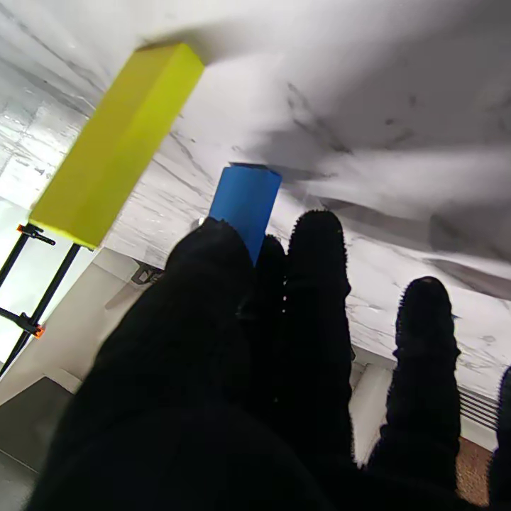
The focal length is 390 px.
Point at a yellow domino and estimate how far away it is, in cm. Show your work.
Pixel: (101, 169)
Edges: (61, 233), (179, 44)
Size in pixels = sqrt((179 - 61)**2 + (233 - 44)**2) = 223 px
Actual size ~ 4.2 cm
Depth = focal length * actual size / size in pixels = 390 * 4.2 / 223 = 7.3 cm
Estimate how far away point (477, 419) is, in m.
0.533
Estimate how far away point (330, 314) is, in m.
0.110
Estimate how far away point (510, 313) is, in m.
0.148
